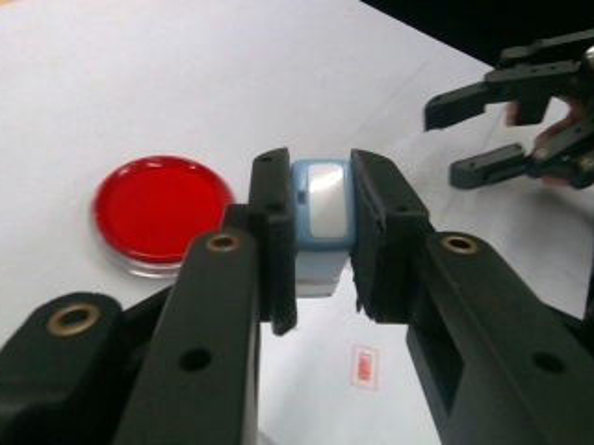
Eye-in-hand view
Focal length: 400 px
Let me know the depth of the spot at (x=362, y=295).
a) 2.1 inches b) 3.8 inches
b
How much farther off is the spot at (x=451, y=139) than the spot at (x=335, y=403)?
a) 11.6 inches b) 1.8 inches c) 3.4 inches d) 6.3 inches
d
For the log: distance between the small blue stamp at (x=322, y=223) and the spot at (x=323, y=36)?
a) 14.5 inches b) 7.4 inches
a
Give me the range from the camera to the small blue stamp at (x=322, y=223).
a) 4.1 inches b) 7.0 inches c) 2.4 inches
a
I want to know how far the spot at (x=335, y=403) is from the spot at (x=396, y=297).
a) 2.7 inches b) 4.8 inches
b
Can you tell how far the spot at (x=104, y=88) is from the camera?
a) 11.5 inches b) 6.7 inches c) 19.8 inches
a
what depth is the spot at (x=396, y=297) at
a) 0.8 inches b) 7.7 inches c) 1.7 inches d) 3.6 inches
d
